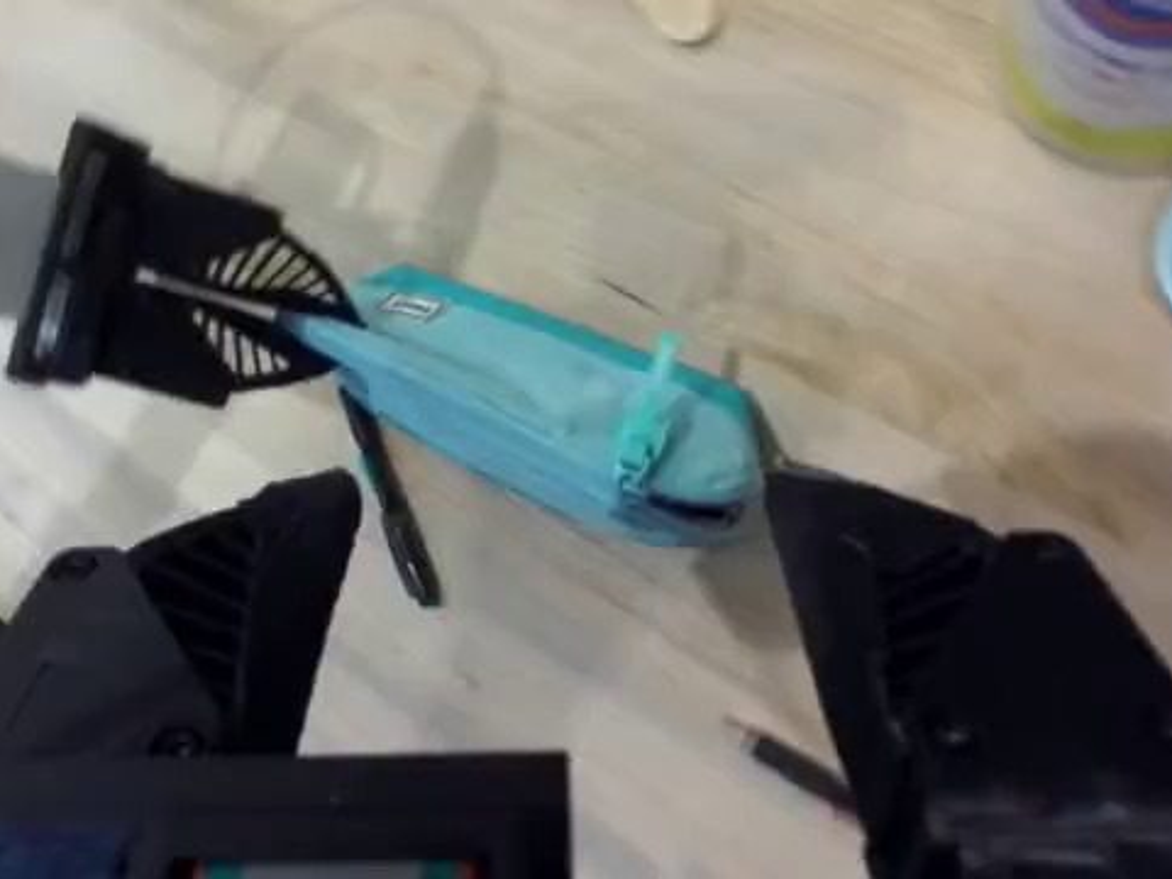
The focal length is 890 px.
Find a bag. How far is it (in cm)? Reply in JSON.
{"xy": [575, 416], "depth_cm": 35.0}
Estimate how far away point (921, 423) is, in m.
0.380
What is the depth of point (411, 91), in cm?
48.9
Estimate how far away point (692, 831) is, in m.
0.412
